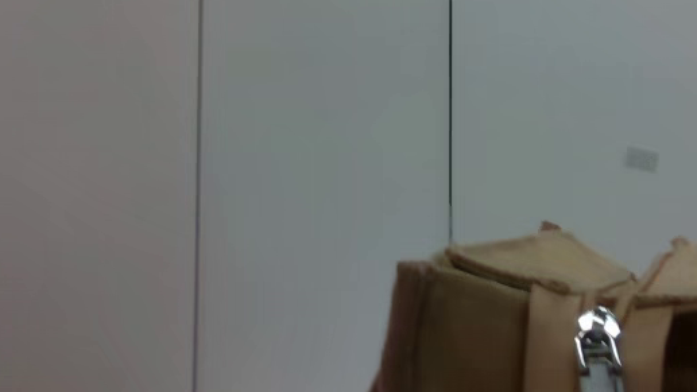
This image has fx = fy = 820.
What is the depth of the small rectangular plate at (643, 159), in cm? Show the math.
Real span ≈ 3.1 cm
Opposite edges: (625, 156), (657, 163)
Span in pixels = √((657 - 625)² + (163 - 156)²) = 33 px
Distance from the camera = focal length · real span / span in pixels = 820 · 3.1 / 33 = 77.0 cm
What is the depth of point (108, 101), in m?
0.495
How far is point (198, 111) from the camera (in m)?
0.567
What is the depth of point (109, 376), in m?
0.488
